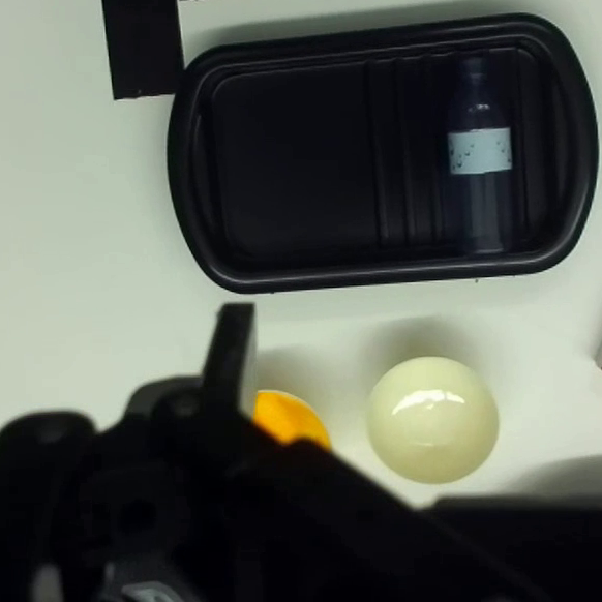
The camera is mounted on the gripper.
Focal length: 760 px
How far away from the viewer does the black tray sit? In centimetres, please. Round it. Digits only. 49
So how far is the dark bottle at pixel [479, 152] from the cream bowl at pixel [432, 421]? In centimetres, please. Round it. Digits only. 17
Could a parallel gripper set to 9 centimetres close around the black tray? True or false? False
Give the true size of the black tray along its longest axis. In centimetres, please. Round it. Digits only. 26
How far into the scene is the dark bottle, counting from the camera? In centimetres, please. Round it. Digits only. 44
